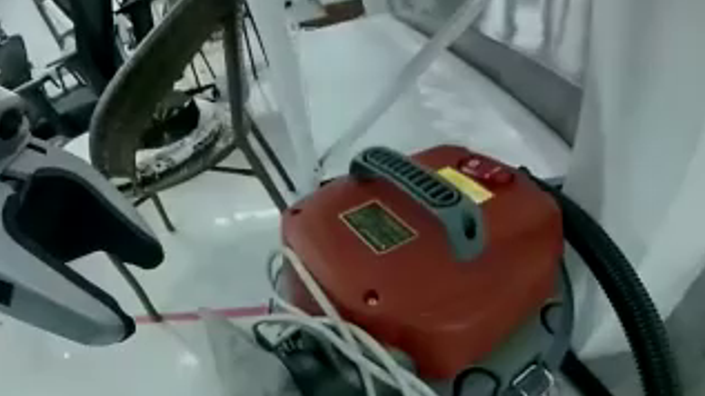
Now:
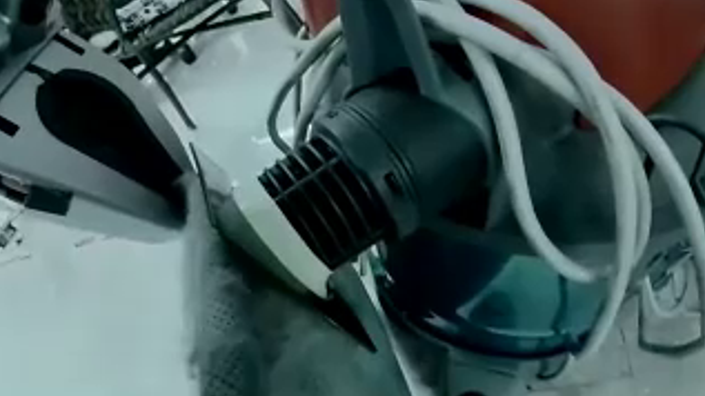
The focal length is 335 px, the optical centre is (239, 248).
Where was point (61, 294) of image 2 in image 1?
[31, 368]
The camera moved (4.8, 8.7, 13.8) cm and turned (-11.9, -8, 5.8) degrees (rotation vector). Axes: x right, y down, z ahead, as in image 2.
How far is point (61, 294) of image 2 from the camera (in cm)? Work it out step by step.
In image 1: (31, 368)
Lens distortion: too large to triangulate
Estimated depth ≈ 89.9 cm
